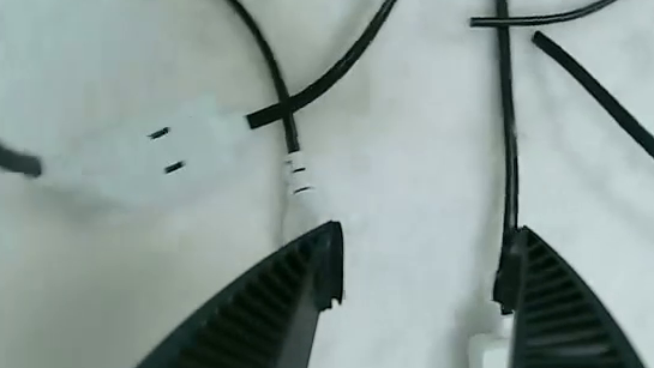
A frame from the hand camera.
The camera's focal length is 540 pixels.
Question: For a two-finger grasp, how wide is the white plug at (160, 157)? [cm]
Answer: 3.2 cm or so.

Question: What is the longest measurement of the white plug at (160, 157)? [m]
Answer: I'd guess 0.065 m.

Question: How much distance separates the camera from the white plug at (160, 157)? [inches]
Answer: The white plug at (160, 157) sits about 7.5 in away.

